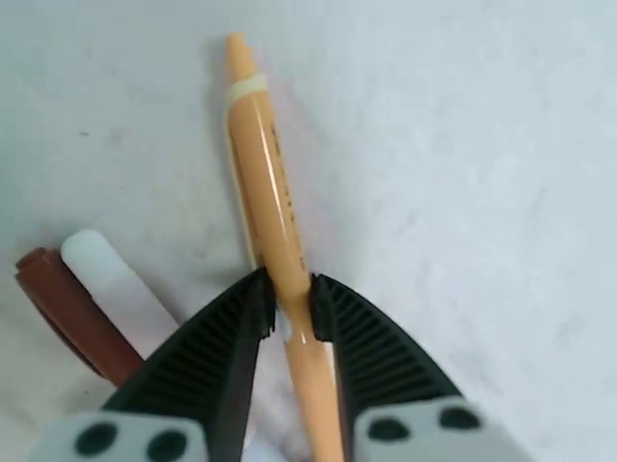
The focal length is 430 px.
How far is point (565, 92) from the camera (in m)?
0.130
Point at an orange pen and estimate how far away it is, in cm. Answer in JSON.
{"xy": [261, 174], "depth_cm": 12.3}
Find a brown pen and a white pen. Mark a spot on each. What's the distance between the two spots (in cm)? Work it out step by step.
Brown pen: at (67, 313), depth ~ 12.7 cm
White pen: at (112, 283), depth ~ 13.0 cm
Difference in the image plane ~ 1.4 cm
Depth difference = 13.0 - 12.7 = 0.3 cm
Total distance = sqrt(difference in the image plane**2 + depth difference**2) = sqrt(1.4**2 + 0.3**2) = 1.4 cm
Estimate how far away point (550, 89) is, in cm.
12.9
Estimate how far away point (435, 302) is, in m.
0.144
